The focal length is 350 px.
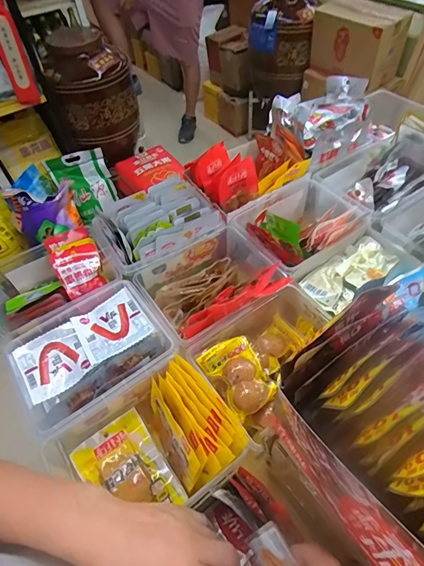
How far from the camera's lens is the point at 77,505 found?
29.9 cm

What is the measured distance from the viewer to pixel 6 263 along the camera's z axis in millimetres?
586

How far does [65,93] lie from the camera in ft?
5.027

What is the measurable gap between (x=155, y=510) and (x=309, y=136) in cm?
65.6

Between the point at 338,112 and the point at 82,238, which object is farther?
the point at 338,112

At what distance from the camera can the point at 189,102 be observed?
7.353 ft

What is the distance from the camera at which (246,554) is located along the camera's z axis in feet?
1.284

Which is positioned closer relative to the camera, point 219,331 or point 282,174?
point 219,331

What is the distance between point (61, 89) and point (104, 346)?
4.674 ft

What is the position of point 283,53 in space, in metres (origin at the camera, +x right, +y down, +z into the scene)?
(0.367, -1.175, 1.792)

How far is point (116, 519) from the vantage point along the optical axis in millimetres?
297

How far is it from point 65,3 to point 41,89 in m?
0.409

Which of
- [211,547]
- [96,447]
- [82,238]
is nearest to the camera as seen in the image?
[211,547]

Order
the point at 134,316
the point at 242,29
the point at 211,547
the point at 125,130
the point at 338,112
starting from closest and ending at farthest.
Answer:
the point at 211,547, the point at 134,316, the point at 338,112, the point at 125,130, the point at 242,29

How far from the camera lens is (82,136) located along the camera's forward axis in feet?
5.164

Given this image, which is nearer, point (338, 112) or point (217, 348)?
point (217, 348)

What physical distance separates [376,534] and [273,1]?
2.105 metres

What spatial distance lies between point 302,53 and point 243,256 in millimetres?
1618

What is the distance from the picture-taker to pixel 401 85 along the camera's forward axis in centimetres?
172.8

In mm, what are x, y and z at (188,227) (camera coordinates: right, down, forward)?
(-38, -92, 581)

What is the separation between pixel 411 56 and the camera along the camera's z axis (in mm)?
1634

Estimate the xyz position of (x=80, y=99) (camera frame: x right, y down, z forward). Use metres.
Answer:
(-0.593, -0.828, 1.580)

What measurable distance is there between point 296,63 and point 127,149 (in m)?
0.974
